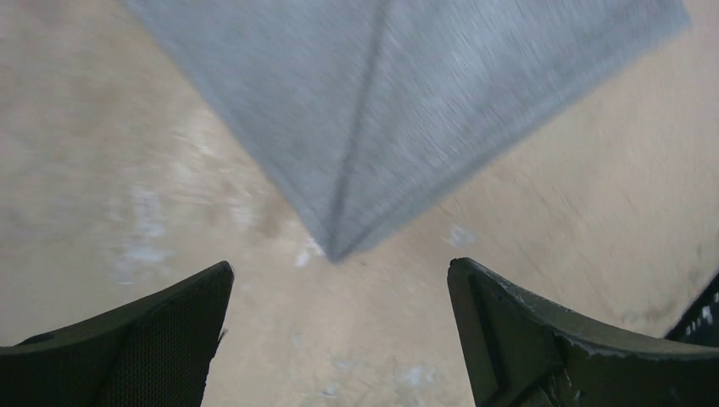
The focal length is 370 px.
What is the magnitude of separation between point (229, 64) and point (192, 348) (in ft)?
0.539

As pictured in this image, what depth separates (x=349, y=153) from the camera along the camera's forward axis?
227mm

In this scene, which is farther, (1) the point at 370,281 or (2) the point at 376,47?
(1) the point at 370,281

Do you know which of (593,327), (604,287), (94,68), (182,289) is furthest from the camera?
(604,287)

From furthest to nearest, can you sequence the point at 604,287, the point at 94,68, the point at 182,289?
1. the point at 604,287
2. the point at 94,68
3. the point at 182,289

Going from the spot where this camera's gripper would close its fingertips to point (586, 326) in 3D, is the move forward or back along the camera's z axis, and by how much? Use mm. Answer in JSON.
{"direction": "back", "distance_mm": 63}

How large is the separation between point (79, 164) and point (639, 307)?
0.391 m

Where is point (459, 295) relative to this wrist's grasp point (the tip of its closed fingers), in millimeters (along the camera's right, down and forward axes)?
(47, 12, 3)

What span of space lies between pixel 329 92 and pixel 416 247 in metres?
0.113

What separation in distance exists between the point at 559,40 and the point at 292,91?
0.164m

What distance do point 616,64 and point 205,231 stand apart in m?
0.279

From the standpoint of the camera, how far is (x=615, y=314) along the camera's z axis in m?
0.264

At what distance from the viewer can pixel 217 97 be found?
21.6 centimetres

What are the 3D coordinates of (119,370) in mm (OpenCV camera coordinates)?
(-53, 35, 78)

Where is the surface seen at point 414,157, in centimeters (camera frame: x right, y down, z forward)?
(3.1, -3.1, 23.0)

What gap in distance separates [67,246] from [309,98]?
182mm

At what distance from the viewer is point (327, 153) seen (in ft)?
0.744

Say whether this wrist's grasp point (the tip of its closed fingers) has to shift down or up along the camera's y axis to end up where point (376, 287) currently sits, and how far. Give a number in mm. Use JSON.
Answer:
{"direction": "down", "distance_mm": 30}

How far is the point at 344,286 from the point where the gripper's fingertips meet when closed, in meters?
0.103

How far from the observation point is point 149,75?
8.32 inches

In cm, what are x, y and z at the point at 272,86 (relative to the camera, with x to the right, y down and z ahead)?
(-5.5, -7.2, 21.6)

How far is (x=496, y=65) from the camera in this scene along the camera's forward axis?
0.722 ft

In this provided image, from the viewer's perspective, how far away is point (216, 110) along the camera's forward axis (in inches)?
8.57

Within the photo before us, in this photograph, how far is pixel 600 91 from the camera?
22.7cm

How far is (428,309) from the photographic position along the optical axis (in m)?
0.254

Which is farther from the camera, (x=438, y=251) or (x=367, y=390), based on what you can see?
(x=367, y=390)
